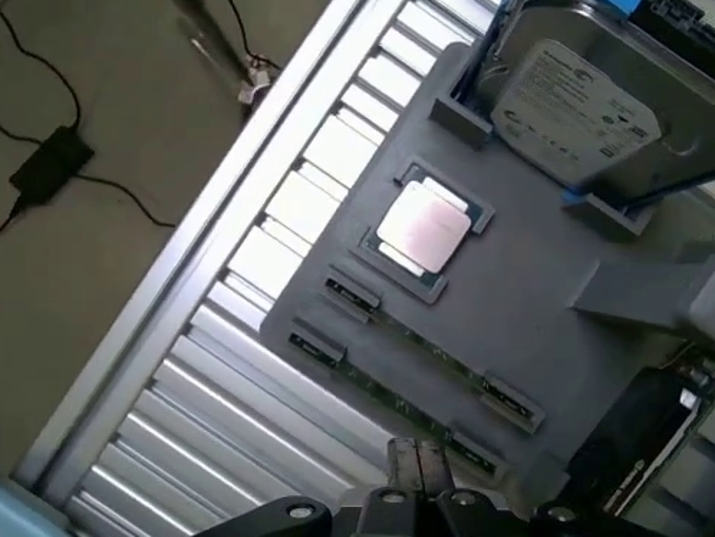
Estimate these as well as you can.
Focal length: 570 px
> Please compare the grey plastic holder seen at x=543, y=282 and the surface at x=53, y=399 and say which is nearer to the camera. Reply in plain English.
Between the grey plastic holder seen at x=543, y=282 and the surface at x=53, y=399, the one closer to the camera is the grey plastic holder seen at x=543, y=282.
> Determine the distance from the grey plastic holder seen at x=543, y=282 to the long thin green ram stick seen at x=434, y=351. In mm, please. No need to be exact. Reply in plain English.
The distance separating the grey plastic holder seen at x=543, y=282 and the long thin green ram stick seen at x=434, y=351 is roughly 75 mm.
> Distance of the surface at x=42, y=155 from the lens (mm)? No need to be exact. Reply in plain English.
The depth of the surface at x=42, y=155 is 1163 mm.
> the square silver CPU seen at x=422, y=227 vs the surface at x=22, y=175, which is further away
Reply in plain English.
Checking the square silver CPU seen at x=422, y=227 against the surface at x=22, y=175, the farther from the camera turns out to be the surface at x=22, y=175.
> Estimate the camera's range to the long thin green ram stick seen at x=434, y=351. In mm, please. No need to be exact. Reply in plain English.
In this image, the depth of the long thin green ram stick seen at x=434, y=351 is roughly 321 mm.
